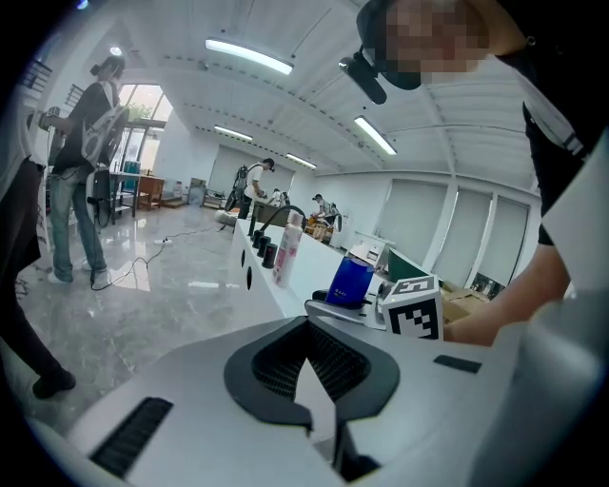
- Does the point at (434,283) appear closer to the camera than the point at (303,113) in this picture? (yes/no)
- Yes.
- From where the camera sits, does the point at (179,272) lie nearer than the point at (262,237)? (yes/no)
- No.
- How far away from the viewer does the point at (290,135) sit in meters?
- 3.712 m.
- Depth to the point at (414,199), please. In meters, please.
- 3.042 m.
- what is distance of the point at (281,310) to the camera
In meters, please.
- 0.318 m.
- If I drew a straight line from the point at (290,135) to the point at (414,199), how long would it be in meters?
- 3.913 m.
